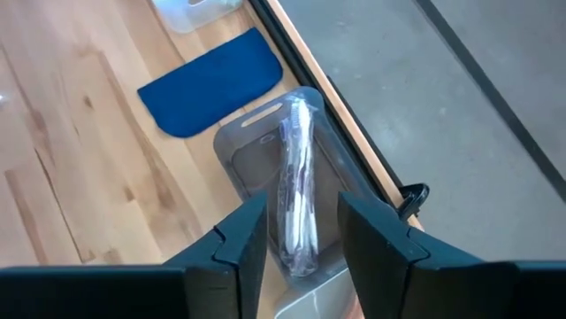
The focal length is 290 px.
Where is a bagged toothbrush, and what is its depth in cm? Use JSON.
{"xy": [295, 191], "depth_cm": 33.7}
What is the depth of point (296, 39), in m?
0.43
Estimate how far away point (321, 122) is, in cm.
35.6
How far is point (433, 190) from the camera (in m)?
1.26
